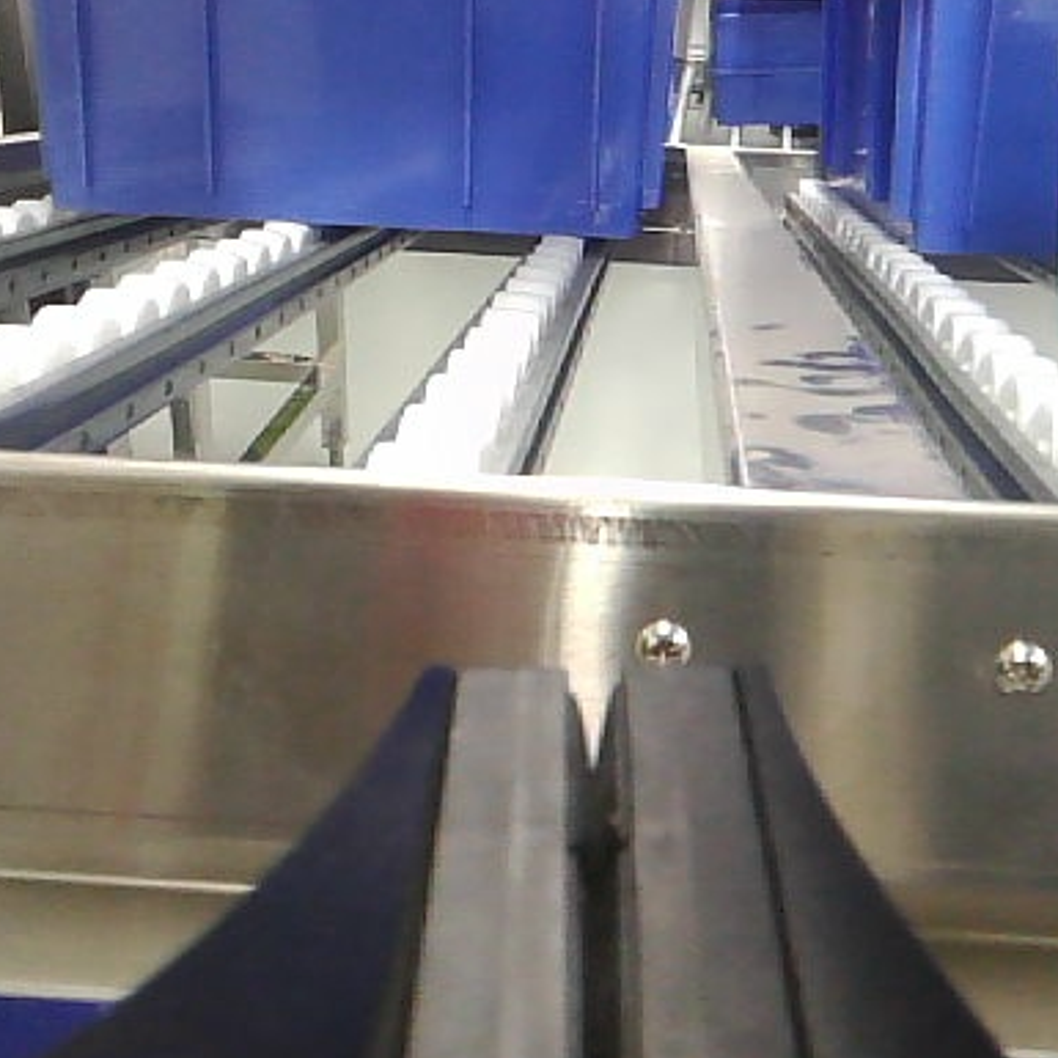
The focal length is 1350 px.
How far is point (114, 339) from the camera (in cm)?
46.1
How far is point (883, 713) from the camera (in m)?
0.220
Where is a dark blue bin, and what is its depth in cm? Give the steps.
Pixel: (314, 50)
Endpoints: (38, 38), (669, 68)
Apparent size = √((669 - 38)² + (68 - 38)²) = 632 px
Actual size ≈ 32.0 cm
Distance from the camera = focal length · actual size / apparent size = 1350 · 32.0 / 632 = 68.4 cm
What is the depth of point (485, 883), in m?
0.084
